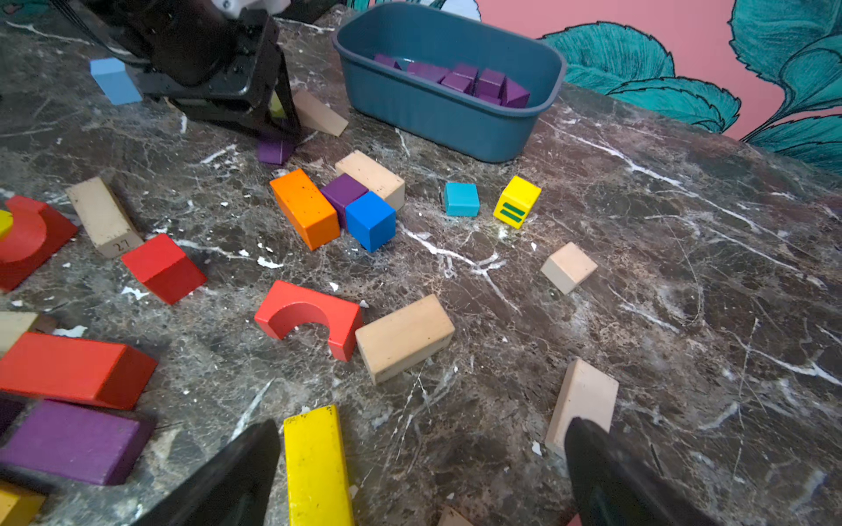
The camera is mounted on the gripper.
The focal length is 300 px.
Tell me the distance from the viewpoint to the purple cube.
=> approx. 25.1 centimetres
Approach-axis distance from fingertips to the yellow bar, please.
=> approx. 3.9 centimetres
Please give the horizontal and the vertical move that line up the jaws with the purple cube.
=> 6.4 centimetres to the left and 3.2 centimetres up
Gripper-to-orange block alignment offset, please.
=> 9.2 centimetres to the left and 2.3 centimetres up
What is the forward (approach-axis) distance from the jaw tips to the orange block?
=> approx. 16.9 centimetres
